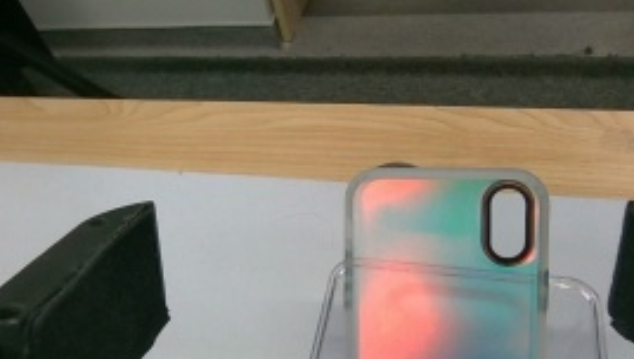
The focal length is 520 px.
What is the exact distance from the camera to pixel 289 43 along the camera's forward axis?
1.589m

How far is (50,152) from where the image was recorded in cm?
44.3

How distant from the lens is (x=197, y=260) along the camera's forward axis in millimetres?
314

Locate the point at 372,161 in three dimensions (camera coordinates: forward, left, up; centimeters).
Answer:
(36.8, -4.0, 1.3)

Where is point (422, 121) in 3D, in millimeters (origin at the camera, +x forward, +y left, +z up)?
(384, -80, 43)

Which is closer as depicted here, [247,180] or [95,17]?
[247,180]

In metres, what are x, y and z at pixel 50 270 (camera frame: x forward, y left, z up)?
(0.073, 0.037, -0.013)

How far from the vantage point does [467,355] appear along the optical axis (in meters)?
0.184

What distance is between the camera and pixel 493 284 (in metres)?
0.188

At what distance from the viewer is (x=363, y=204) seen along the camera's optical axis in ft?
0.649

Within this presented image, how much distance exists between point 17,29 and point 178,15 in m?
0.427

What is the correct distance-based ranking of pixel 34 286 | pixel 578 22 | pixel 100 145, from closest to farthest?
1. pixel 34 286
2. pixel 100 145
3. pixel 578 22

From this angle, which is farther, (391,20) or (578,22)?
(391,20)

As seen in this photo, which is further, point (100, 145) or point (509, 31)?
point (509, 31)

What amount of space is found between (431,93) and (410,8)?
1.337 ft

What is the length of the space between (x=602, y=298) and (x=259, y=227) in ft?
0.645

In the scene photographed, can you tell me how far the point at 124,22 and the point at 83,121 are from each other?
1.321 m

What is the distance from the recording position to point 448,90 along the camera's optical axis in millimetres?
1337

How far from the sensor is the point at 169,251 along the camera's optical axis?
32.3cm

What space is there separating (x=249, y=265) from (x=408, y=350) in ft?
0.453

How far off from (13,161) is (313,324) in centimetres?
28.8

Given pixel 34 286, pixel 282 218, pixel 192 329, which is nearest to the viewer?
pixel 34 286

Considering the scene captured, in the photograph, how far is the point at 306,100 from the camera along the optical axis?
1.410 m
